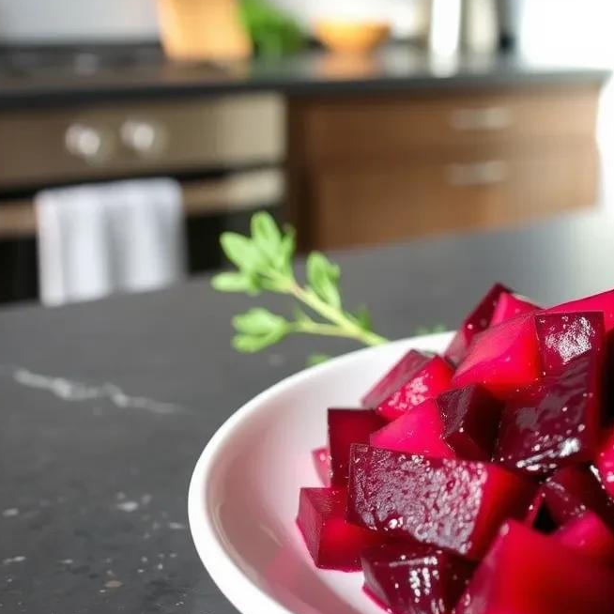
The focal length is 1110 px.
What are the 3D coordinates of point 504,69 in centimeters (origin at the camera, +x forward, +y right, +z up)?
(304, 55, 66)

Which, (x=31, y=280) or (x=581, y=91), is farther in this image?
(x=581, y=91)

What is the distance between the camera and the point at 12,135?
2.38 metres

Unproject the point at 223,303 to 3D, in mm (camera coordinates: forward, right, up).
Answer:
(1156, -86, 3)

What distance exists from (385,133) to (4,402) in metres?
2.08

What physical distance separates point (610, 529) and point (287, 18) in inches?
123

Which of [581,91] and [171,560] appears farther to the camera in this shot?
[581,91]

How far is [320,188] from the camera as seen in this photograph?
2810 millimetres

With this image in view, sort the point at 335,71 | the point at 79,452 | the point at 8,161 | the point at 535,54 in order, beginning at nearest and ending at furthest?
the point at 79,452
the point at 8,161
the point at 335,71
the point at 535,54

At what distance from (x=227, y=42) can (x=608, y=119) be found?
3.83 ft

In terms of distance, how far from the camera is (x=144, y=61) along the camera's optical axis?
127 inches

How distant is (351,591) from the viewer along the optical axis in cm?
51

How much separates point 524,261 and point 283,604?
0.89m

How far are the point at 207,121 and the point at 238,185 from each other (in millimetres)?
165

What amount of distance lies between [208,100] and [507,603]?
2.27 meters

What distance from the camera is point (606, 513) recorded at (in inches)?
18.8

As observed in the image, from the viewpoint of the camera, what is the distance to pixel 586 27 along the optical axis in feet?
11.2

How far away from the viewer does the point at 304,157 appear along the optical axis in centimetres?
278

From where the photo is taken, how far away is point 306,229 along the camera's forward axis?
284 centimetres

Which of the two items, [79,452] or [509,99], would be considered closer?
[79,452]

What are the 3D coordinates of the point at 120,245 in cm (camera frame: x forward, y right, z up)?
(246, -41, 14)

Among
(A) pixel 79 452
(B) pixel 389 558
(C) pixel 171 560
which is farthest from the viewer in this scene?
(A) pixel 79 452

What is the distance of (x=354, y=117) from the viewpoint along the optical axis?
9.17 feet
